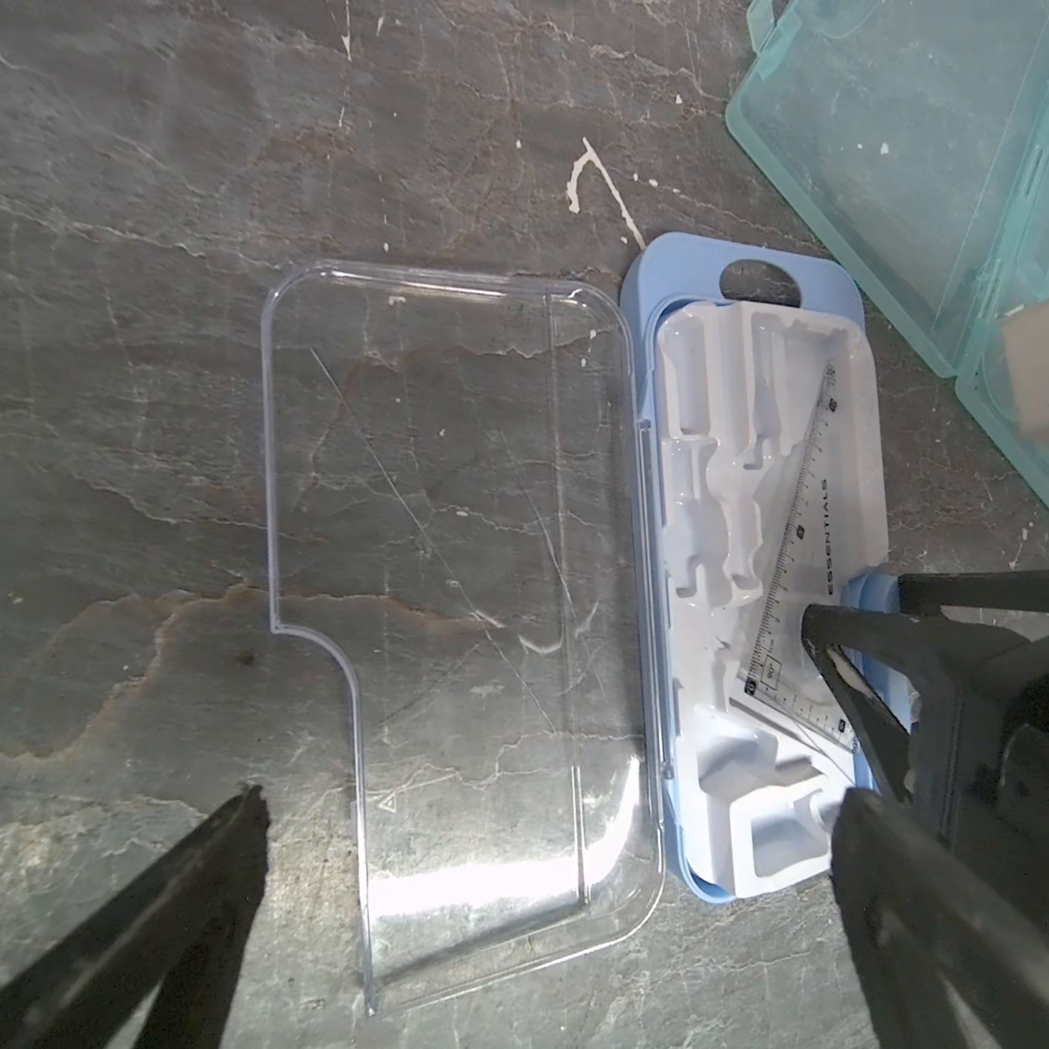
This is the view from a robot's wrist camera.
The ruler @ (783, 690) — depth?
19.5 cm.

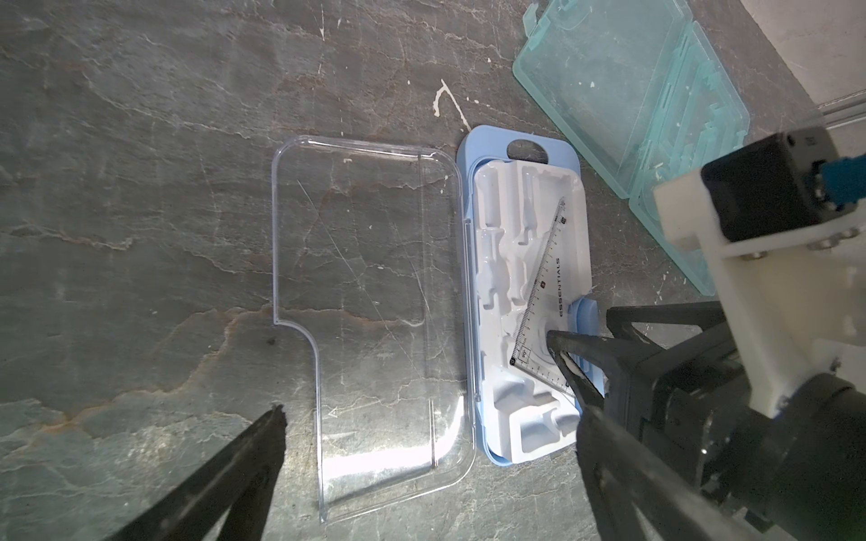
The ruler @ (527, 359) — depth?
19.6 cm.

